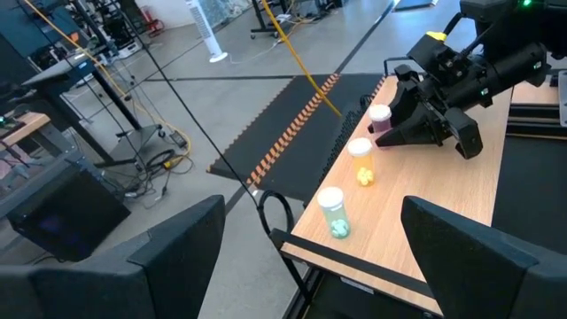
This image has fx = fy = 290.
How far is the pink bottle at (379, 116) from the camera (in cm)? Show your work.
Real span ≈ 3.9 cm
Edge pixels: (379, 104), (379, 133)
Span in pixels = 133 - 104 = 29 px
Depth = focal length · real span / span in pixels = 290 · 3.9 / 29 = 39.0 cm
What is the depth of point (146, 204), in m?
2.200
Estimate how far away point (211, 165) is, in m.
2.325
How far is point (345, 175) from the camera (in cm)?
39.2
